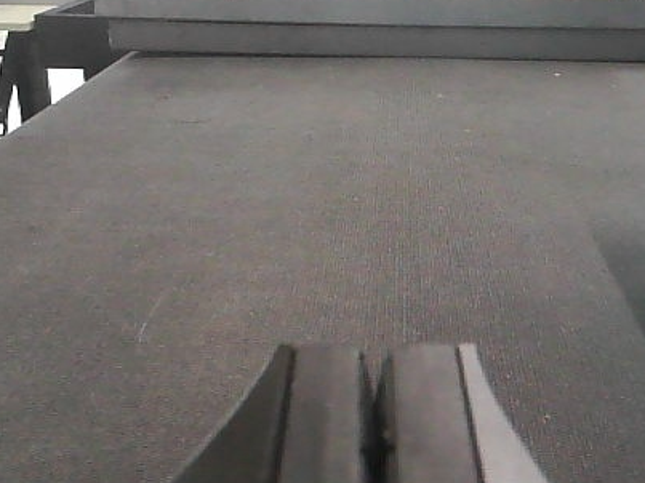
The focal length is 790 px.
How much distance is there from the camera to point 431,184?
587 mm

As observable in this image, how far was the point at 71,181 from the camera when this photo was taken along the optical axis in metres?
0.607

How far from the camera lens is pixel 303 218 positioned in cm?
53.7

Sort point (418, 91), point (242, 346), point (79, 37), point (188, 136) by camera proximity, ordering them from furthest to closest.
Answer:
point (79, 37), point (418, 91), point (188, 136), point (242, 346)

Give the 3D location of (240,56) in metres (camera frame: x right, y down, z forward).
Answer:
(-0.101, -0.227, 0.956)

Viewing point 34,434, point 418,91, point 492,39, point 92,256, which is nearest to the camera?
point 34,434

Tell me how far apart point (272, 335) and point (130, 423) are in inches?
3.39

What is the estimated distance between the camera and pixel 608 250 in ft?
1.594

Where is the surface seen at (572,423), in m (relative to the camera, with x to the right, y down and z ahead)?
(0.108, 0.078, 0.345)

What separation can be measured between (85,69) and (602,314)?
1122mm

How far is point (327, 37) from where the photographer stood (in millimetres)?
939

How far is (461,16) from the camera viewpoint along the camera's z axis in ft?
3.013

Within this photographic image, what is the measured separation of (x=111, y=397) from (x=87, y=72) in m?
1.086

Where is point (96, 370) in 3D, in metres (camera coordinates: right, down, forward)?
(-0.107, 0.060, 0.388)

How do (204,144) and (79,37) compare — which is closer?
(204,144)

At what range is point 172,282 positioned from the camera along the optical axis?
461 mm

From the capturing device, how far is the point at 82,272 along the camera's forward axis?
0.476 meters

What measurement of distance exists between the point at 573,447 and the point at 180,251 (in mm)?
266

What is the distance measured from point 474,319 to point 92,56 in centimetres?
108.4

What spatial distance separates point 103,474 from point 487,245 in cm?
27.0

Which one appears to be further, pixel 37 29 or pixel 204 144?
pixel 37 29

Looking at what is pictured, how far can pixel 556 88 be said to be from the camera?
0.822m

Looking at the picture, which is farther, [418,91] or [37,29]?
[37,29]
